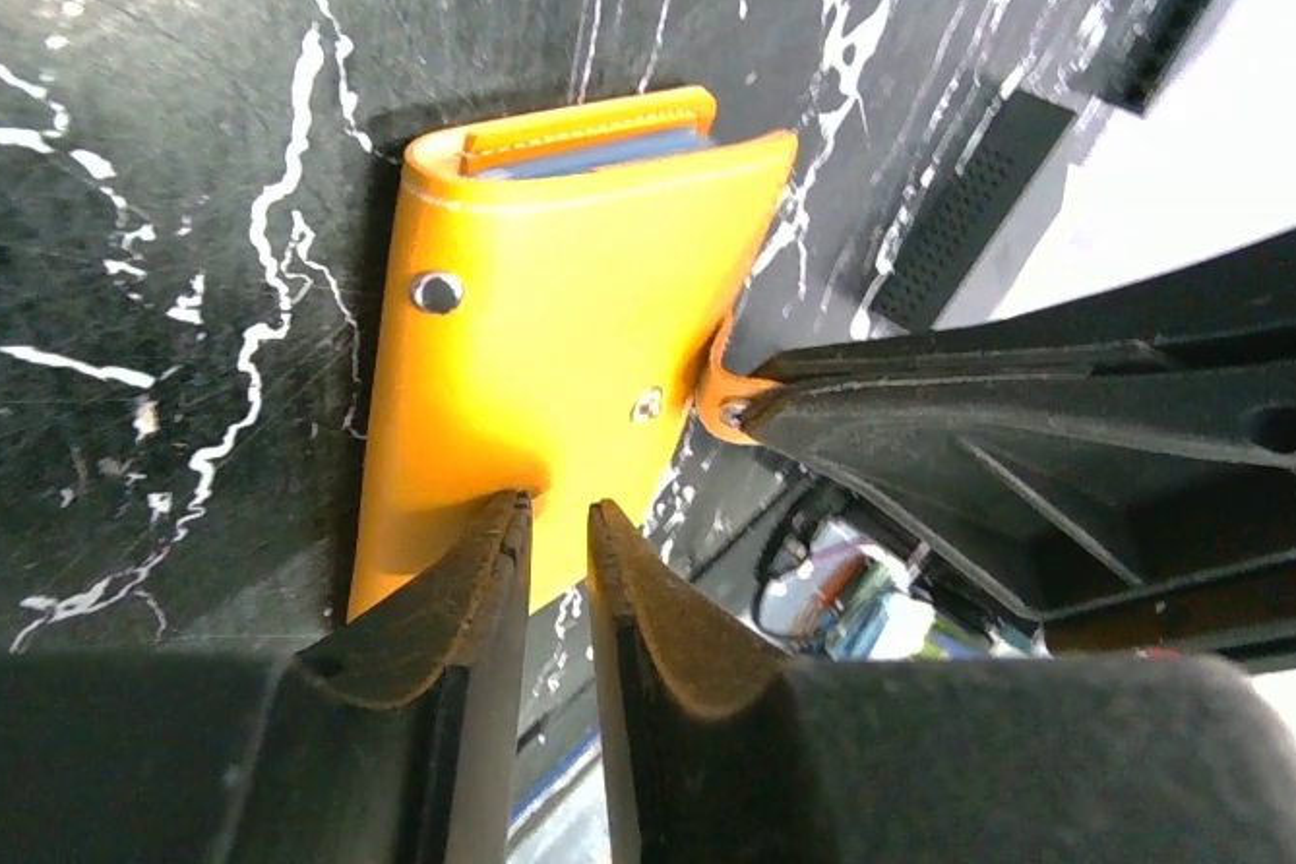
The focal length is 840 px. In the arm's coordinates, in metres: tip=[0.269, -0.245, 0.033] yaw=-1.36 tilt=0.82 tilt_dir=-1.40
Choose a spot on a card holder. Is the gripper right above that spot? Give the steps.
Card holder: pixel (566, 277)
Where the gripper would land: (536, 493)
Error right in the picture ≈ 0.009 m
Error up in the picture ≈ 0.046 m
Picture right, in the arm's axes = (cos(yaw), sin(yaw)) = (cos(-1.36), sin(-1.36)) = (0.209, -0.978)
Picture up, in the arm's axes = (-sin(yaw), cos(yaw)) = (0.978, 0.209)
Move = error right · picture right + error up · picture up = 0.009 · (0.209, -0.978) + 0.046 · (0.978, 0.209) = (0.047, 0.001) m
Target = tip + move = (0.269, -0.245) + (0.047, 0.001) = (0.316, -0.244) m
Distance to move = √(0.047² + 0.001²) = 0.047 m
Lined up (within 0.02 m)? 0.047 ≥ 0.02, so no
